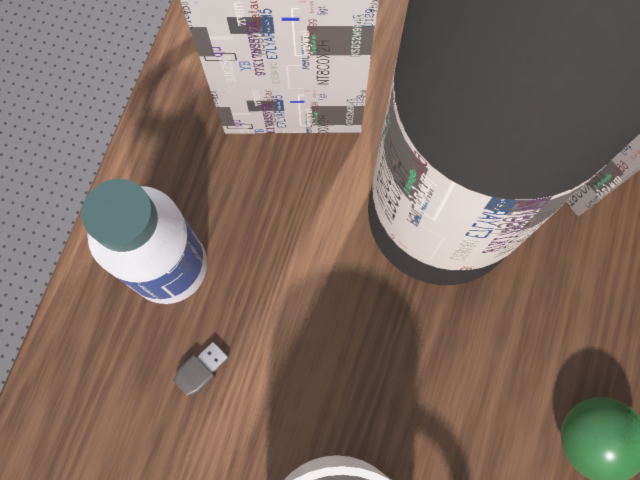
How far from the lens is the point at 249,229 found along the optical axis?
15.98 inches

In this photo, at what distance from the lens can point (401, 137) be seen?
0.262 m

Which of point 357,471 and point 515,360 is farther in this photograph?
point 515,360

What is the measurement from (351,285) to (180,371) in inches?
4.17

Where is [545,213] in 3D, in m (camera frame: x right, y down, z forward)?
(0.089, -0.010, 0.275)

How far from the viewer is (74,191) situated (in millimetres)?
1253

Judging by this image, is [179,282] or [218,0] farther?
[179,282]

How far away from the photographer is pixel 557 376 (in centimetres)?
38.3

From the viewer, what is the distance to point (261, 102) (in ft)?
1.249

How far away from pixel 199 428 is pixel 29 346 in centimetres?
10.7

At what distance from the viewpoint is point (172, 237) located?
32.4 centimetres

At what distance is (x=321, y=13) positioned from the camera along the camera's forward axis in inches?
11.77

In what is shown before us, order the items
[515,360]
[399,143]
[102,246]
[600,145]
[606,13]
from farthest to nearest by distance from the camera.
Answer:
[515,360]
[102,246]
[399,143]
[600,145]
[606,13]

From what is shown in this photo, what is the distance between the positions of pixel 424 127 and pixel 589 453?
7.91 inches

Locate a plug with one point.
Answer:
(199,370)

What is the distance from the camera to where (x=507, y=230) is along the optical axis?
0.287 metres

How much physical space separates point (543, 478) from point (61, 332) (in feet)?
0.903

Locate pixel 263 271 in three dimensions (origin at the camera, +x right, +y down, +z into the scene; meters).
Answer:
(-0.032, 0.018, 0.399)
